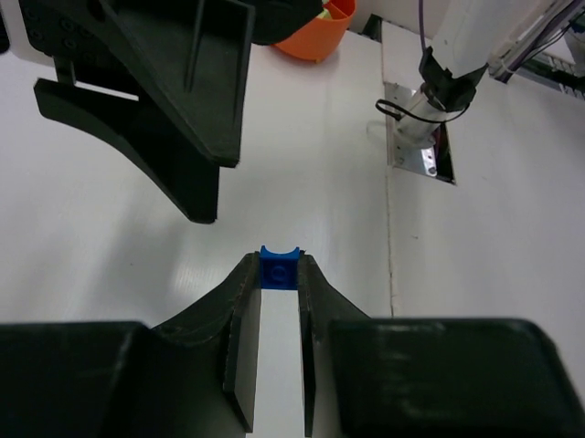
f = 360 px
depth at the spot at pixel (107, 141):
20 cm.
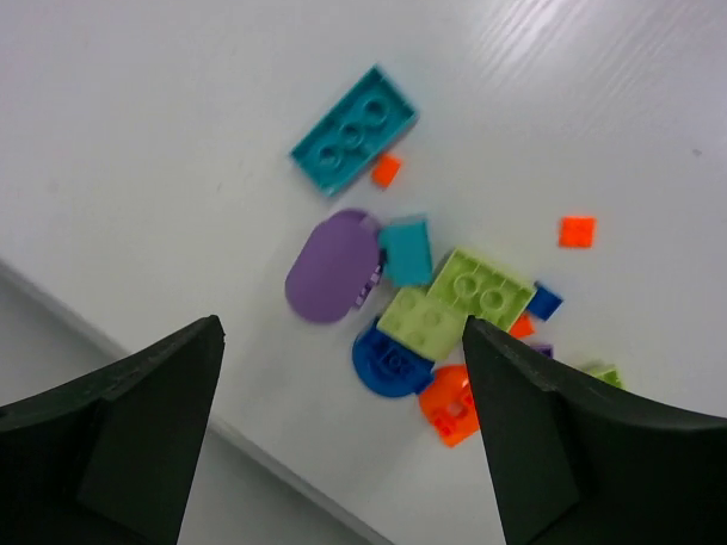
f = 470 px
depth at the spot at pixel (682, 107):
22 cm.
